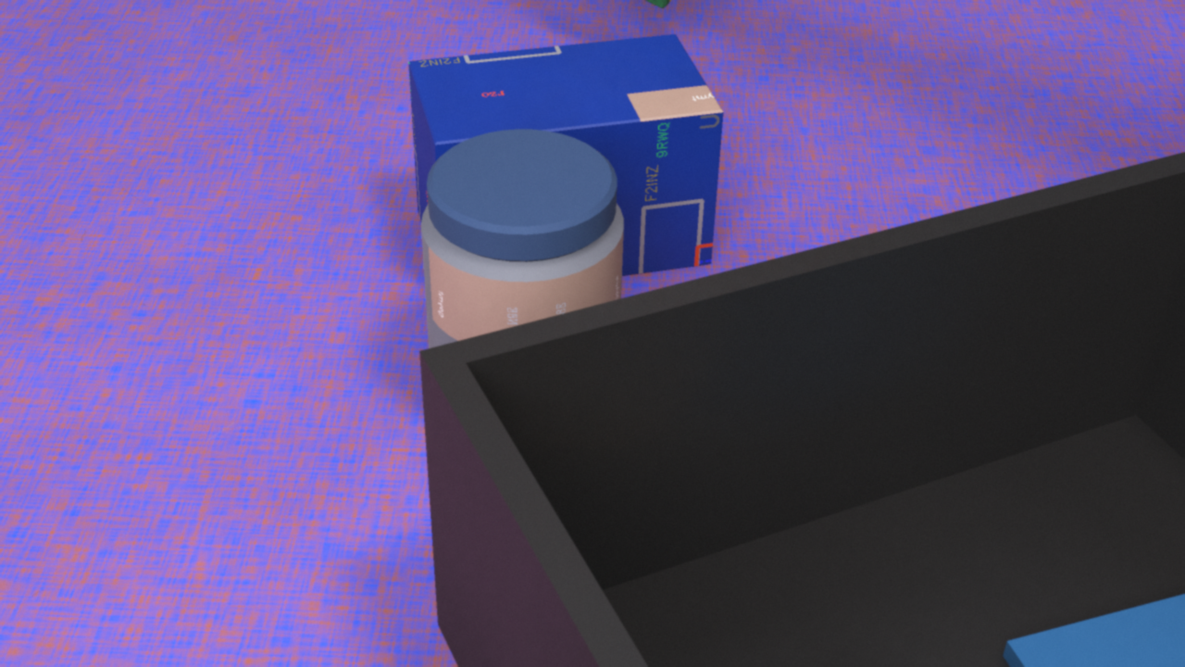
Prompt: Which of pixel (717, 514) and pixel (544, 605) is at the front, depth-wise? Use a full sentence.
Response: Between pixel (717, 514) and pixel (544, 605), the lens is nearest to pixel (544, 605).

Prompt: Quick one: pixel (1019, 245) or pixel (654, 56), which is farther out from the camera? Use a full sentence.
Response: Between pixel (654, 56) and pixel (1019, 245), the more distant from the lens is pixel (654, 56).

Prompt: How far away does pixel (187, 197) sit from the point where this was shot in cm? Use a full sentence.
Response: Along the camera's viewing axis, pixel (187, 197) is 72.5 centimetres out.

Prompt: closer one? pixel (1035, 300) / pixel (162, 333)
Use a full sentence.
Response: In the comparison between pixel (1035, 300) and pixel (162, 333), the closer to the camera is pixel (1035, 300).

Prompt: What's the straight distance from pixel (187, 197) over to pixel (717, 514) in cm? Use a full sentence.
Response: Pixel (187, 197) and pixel (717, 514) sit about 32.7 centimetres from each other.

